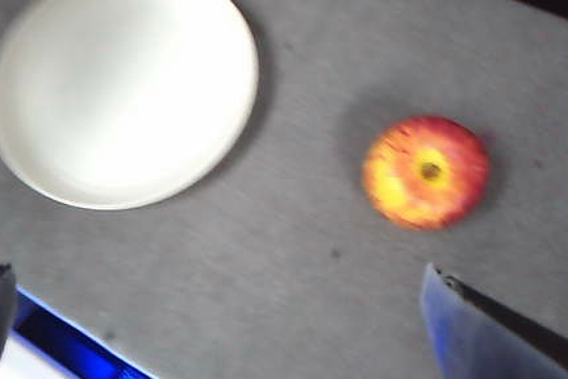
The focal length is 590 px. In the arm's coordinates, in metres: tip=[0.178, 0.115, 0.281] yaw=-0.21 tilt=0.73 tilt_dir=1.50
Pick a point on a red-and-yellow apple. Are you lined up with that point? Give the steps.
Red-and-yellow apple: pixel (426, 173)
Going straight down, the gripper lands at: (277, 348)
Offset right in the image ≈ 0.092 m
Offset up in the image ≈ 0.096 m
Image right, in the arm's axes = (cos(yaw), sin(yaw)) = (cos(-0.21), sin(-0.21)) = (0.978, -0.208)
Image up, in the arm's axes = (-sin(yaw), cos(yaw)) = (0.208, 0.978)
Move = offset right · image right + offset up · image up = 0.092 · (0.978, -0.208) + 0.096 · (0.208, 0.978) = (0.110, 0.075) m
Goal = tip + move = (0.178, 0.115) + (0.110, 0.075) = (0.288, 0.190) m
Length of the move = √(0.110² + 0.075²) = 0.133 m
Lined up (within 0.02 m)? 0.133 ≥ 0.02, so no
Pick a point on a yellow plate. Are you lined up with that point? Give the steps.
Yellow plate: pixel (124, 83)
Going straight down, the gripper lands at: (277, 348)
Offset right in the image ≈ -0.116 m
Offset up in the image ≈ 0.196 m
Image right, in the arm's axes = (cos(yaw), sin(yaw)) = (cos(-0.21), sin(-0.21)) = (0.978, -0.208)
Image up, in the arm's axes = (-sin(yaw), cos(yaw)) = (0.208, 0.978)
Move = offset right · image right + offset up · image up = -0.116 · (0.978, -0.208) + 0.196 · (0.208, 0.978) = (-0.073, 0.216) m
Goal = tip + move = (0.178, 0.115) + (-0.073, 0.216) = (0.105, 0.331) m
Length of the move = √((-0.073)² + 0.216²) = 0.228 m
Lined up (within 0.02 m)? 0.228 ≥ 0.02, so no
